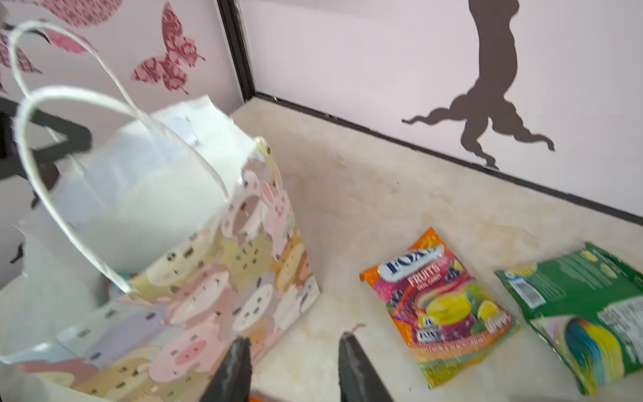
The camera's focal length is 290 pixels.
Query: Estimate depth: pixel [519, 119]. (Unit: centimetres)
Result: 54.0 cm.
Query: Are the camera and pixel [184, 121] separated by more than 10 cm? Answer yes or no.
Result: Yes.
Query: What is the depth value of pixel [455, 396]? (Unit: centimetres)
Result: 35.8 cm.
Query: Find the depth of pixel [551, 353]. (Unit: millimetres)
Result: 382 mm.
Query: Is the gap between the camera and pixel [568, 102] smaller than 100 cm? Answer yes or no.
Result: Yes.
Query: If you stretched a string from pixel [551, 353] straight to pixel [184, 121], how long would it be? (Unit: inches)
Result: 19.3 in.
